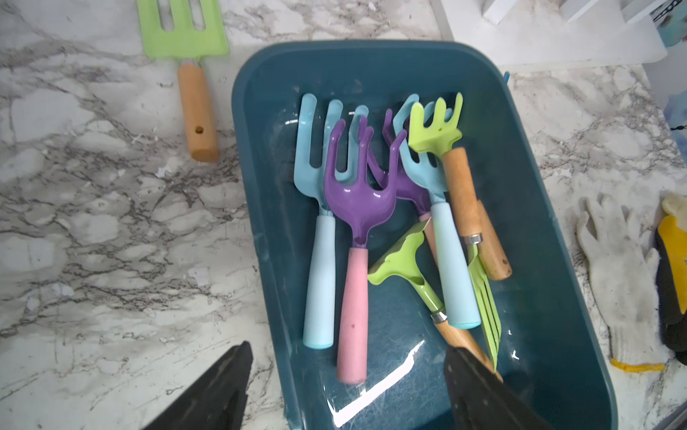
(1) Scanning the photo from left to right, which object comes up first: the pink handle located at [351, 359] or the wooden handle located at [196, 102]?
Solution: The wooden handle.
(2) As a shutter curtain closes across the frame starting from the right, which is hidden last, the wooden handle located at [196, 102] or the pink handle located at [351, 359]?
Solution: The wooden handle.
